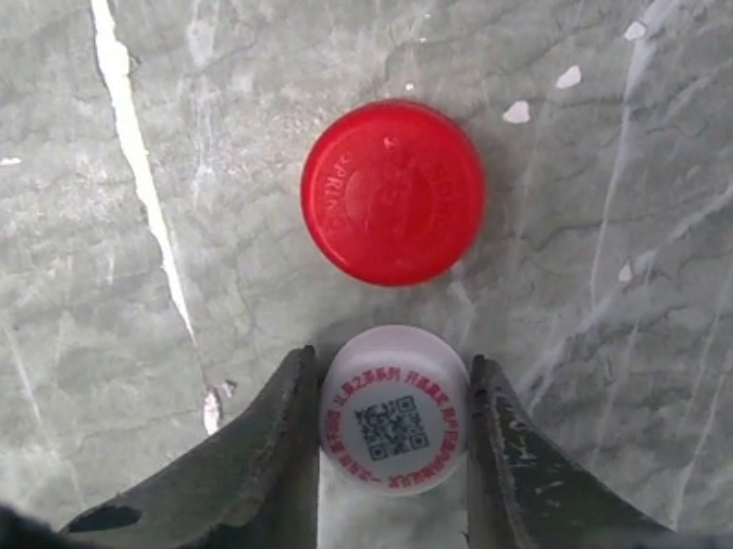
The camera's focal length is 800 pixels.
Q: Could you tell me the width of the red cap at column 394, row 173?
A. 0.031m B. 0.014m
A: A
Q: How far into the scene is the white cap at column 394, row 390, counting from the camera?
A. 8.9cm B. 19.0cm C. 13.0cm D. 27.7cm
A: C
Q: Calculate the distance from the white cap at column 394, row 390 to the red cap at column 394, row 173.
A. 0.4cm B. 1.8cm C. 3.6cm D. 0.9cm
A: C
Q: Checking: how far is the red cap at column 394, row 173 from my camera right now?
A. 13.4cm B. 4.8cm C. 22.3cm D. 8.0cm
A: A
